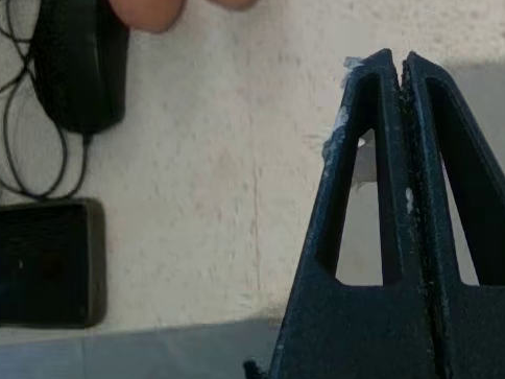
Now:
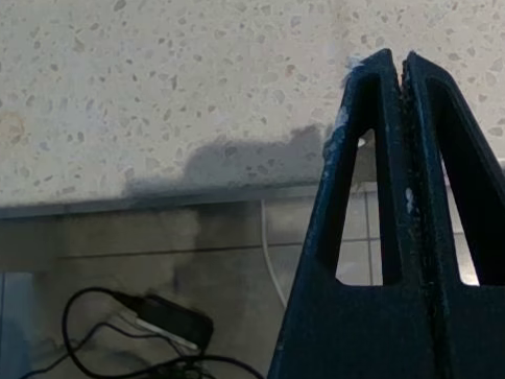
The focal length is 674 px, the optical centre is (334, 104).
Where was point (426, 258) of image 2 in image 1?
on the gripper
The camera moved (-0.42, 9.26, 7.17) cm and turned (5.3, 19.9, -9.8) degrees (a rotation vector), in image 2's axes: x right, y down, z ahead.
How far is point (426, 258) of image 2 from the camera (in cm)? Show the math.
Same point in image 1: it moves with the camera, so can't triangulate
Depth by eye ≈ 9.0 cm
